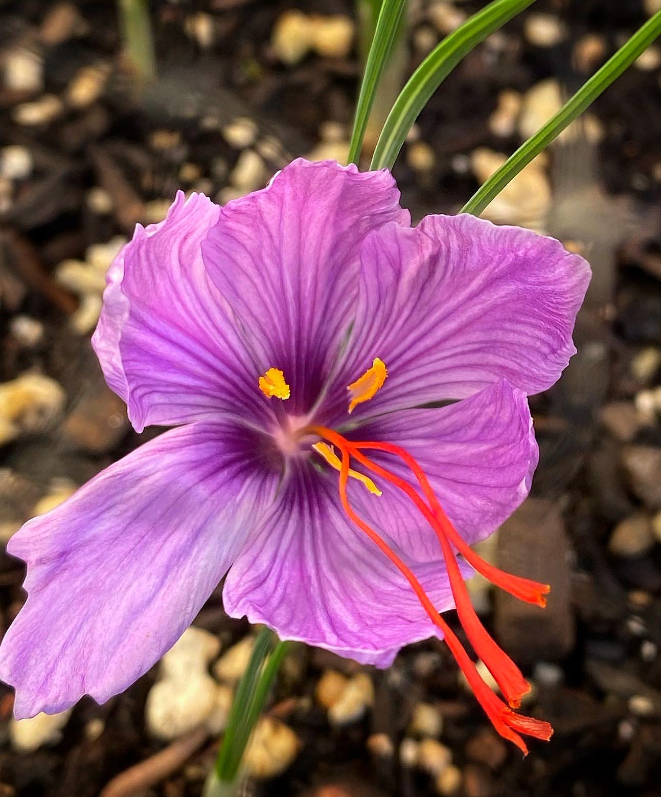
How wide does the hand have to open to take the crocus petal at (461,310)?
Answer: 1.0 inches
Edge to edge, how wide is the white gravel stone at (187,689)?
Answer: 0.4 inches
Estimate the camera's range to the narrow green leaf at (242,705).
Answer: 5.3 inches
